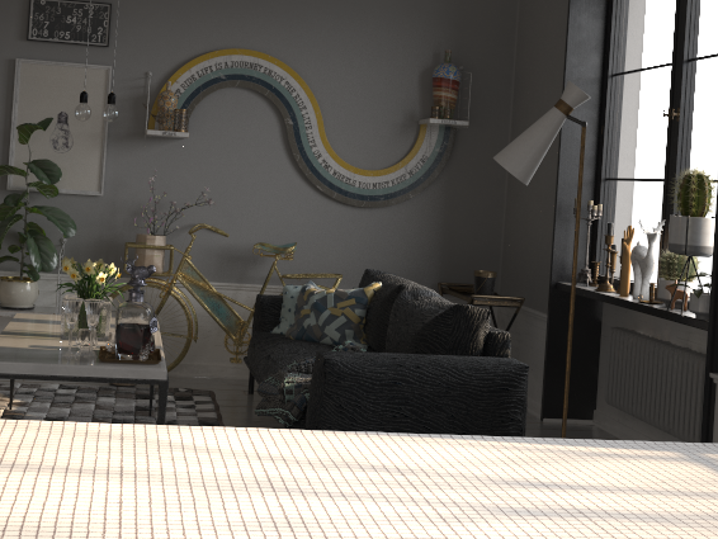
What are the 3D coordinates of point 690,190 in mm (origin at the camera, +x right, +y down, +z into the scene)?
(1446, -347, 4962)

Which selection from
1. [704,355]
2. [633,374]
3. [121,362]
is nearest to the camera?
[121,362]

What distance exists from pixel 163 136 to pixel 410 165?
1592mm

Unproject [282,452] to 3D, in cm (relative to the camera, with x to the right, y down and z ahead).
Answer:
(-14, 32, 201)

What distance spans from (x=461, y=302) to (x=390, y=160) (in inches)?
40.8

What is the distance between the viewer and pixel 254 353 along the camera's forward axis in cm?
609

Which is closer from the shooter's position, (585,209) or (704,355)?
(704,355)

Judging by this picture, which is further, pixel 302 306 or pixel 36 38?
pixel 36 38

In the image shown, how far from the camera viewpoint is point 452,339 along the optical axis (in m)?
4.85

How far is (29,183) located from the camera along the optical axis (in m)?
6.63

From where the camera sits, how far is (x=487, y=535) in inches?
64.1

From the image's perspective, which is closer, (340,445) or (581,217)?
(340,445)

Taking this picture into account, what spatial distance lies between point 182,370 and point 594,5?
10.9ft

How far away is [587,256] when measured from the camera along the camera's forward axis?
631cm

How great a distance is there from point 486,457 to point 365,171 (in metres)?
5.14

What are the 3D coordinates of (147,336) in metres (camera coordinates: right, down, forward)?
(-0.83, 0.26, 4.43)

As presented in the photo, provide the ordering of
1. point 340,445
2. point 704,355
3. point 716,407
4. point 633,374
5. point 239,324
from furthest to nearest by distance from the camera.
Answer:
point 239,324 → point 633,374 → point 704,355 → point 716,407 → point 340,445

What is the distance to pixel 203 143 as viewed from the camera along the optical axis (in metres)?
6.96

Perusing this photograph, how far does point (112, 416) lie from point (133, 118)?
205 cm

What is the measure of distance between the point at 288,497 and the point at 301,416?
9.68 ft

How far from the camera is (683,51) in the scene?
18.0 feet

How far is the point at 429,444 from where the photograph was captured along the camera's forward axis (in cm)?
217

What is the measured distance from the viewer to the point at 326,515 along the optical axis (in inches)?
65.4
